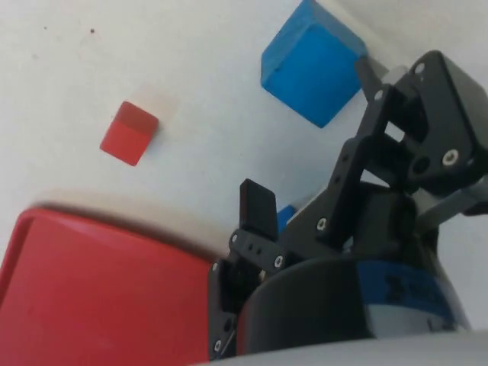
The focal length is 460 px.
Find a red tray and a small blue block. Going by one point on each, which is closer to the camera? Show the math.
Red tray: pixel (95, 293), depth ≈ 47.3 cm
Small blue block: pixel (307, 62), depth ≈ 26.8 cm
Depths: 26.8 < 47.3
Closer: small blue block
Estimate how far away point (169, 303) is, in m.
0.48
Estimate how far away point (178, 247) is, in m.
0.43
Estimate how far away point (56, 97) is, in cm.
34.1
